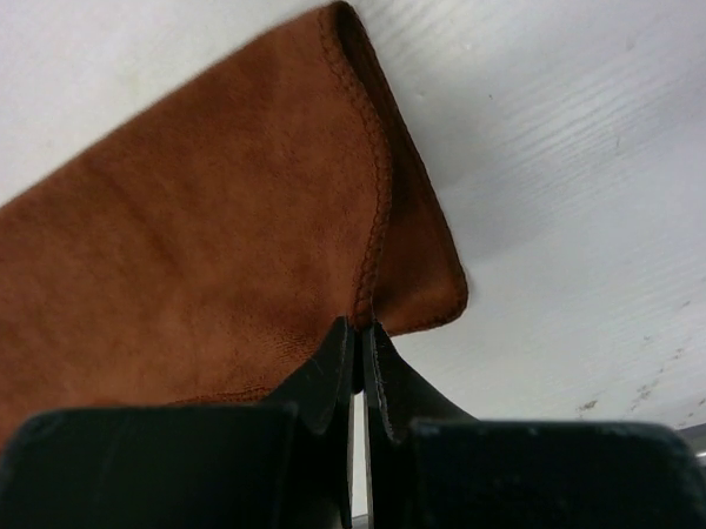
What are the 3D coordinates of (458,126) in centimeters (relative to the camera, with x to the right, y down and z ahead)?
(4.2, -5.5, 18.5)

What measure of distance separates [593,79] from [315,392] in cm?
15.5

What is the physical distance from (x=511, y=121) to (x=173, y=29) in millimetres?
144

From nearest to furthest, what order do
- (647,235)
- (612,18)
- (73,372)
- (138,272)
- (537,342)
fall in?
(612,18), (647,235), (537,342), (138,272), (73,372)

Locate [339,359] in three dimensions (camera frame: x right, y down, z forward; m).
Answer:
(-0.003, 0.021, 0.105)

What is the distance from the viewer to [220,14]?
18.8cm

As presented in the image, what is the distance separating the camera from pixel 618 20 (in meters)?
0.158

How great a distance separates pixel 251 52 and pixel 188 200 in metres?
0.075

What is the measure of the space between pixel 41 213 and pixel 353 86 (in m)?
0.181

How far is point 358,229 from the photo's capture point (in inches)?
7.75

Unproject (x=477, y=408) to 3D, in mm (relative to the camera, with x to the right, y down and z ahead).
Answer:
(66, 76, 242)

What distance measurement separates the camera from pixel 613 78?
0.165m

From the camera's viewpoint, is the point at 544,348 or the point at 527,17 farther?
the point at 544,348

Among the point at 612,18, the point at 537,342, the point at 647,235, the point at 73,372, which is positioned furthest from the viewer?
the point at 73,372

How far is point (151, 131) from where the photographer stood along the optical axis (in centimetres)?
21.1

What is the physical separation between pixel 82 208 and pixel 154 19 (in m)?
0.101

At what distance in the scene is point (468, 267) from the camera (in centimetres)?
20.9

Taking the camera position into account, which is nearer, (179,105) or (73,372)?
(179,105)

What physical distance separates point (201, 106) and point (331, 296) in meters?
0.101

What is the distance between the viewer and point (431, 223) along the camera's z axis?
0.200 m

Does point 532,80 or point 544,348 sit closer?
point 532,80

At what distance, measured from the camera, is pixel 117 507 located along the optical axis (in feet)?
0.098

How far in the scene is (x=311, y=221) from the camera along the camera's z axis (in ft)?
0.682
